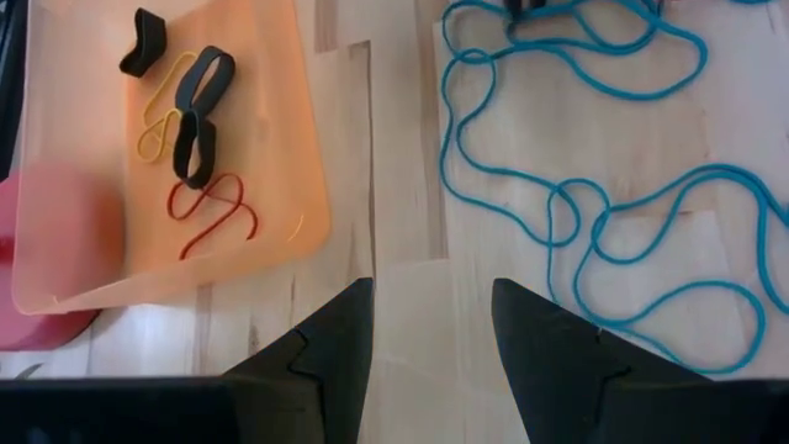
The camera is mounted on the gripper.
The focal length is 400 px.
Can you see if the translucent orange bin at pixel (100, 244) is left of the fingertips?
yes
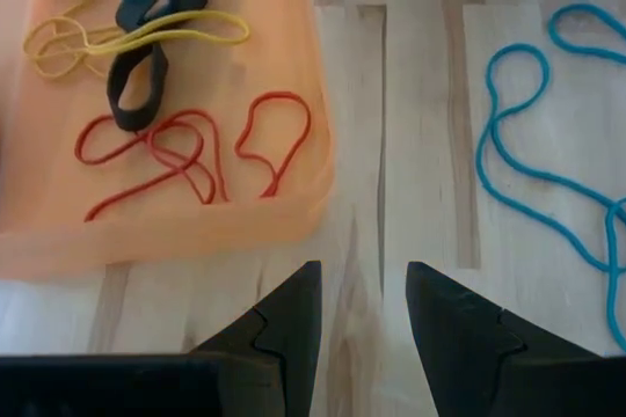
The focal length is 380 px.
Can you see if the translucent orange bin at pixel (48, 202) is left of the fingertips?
yes
